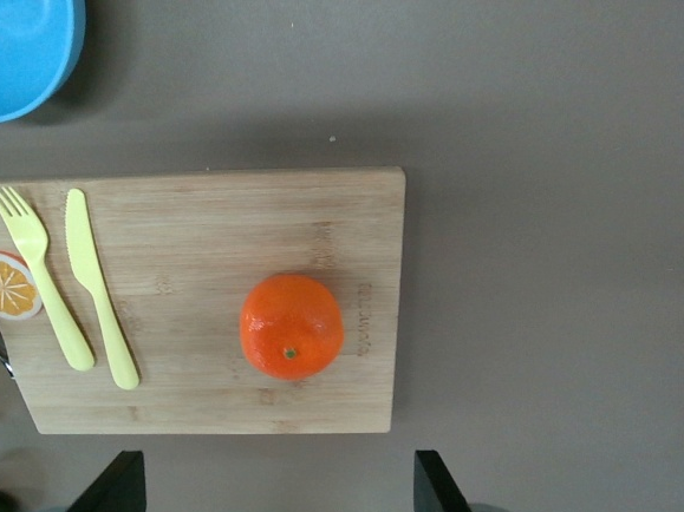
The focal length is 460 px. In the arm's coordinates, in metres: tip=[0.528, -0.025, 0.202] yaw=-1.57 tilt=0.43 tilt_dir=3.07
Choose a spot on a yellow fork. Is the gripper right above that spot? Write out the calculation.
Yellow fork: at (41, 280)
Spot straight below the gripper: (302, 244)
Error right in the image ≈ -0.195 m
Error up in the image ≈ -0.024 m
Image right, in the arm's axes = (cos(yaw), sin(yaw)) = (cos(-1.57), sin(-1.57)) = (0.001, -1.000)
Image up, in the arm's axes = (-sin(yaw), cos(yaw)) = (1.000, 0.001)
Move = error right · image right + error up · image up = -0.195 · (0.001, -1.000) + (-0.024) · (1.000, 0.001) = (-0.024, 0.195) m
Target = tip + move = (0.528, -0.025) + (-0.024, 0.195) = (0.504, 0.170) m
Distance to move = √((-0.024)² + 0.195²) = 0.196 m
Lined up (within 0.02 m)? 0.196 ≥ 0.02, so no
